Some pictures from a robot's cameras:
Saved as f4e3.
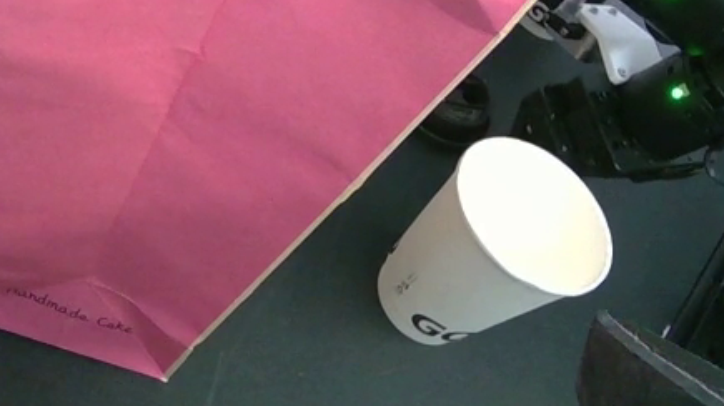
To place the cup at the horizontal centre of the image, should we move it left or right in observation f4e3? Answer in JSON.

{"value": "left"}

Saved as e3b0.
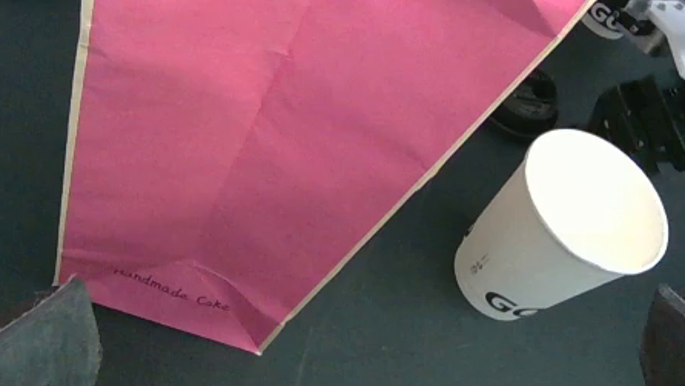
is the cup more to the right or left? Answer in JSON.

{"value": "right"}

